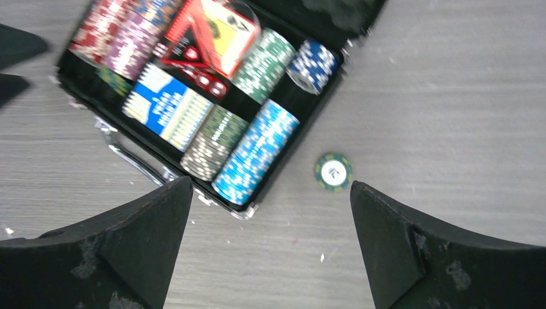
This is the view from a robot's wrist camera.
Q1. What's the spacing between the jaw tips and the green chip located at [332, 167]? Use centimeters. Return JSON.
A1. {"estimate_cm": 16.9}

